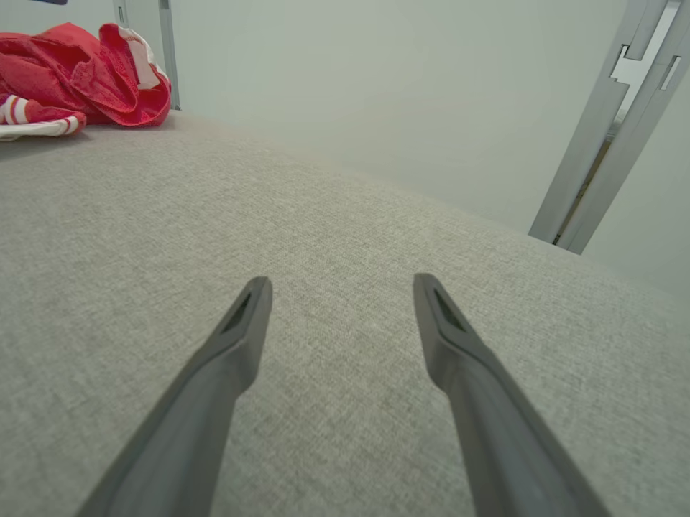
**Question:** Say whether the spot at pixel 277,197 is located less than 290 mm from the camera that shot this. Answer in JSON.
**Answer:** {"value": true}

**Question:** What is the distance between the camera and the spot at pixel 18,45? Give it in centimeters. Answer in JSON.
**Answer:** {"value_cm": 28.1}

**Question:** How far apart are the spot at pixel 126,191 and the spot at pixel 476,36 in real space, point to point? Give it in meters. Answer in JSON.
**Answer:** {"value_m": 0.494}

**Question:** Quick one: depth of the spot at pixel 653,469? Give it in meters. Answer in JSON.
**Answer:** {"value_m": 0.106}

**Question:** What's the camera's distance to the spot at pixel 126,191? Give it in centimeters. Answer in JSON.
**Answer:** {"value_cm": 20.8}

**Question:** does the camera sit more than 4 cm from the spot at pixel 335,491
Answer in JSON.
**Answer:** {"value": true}

